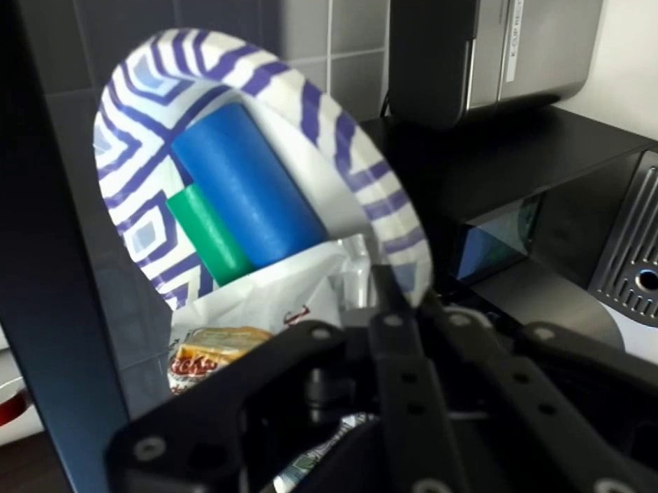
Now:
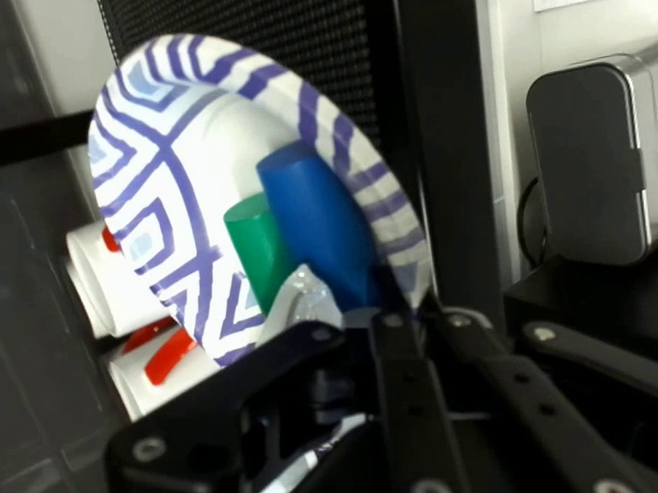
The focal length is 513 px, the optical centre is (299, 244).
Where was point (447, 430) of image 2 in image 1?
on the gripper
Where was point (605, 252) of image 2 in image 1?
[429, 111]
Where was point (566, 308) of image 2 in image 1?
hidden
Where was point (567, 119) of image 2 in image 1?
out of view
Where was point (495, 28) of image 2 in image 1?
out of view
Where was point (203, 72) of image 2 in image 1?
moved
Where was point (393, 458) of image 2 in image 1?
on the gripper
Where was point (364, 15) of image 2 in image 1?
out of view
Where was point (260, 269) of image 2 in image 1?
moved
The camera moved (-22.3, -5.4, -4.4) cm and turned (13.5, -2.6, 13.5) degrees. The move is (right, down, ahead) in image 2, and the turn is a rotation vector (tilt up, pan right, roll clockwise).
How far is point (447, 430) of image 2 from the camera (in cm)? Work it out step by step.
In image 1: it moves with the camera, so can't triangulate
Depth ≈ 8.1 cm
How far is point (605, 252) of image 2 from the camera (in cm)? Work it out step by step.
In image 1: (429, 111)
Lens distortion: small
With the camera's turn undone = (429, 111) rotated by (-13.5, 2.6, -13.5) degrees = (429, 205)
Disparity in x = 429 − 605 = -176 px
Pixels from centre = 429 − 299 = 130 px
Depth = (focal length × move right − pixels from centre × move ahead) ÷ disparity = (513 × (-22.3) − 130 × (-4.4)) ÷ (-176) = (-11439.9 − (-572)) ÷ (-176) = -10867.9 ÷ (-176) = 61.7 cm
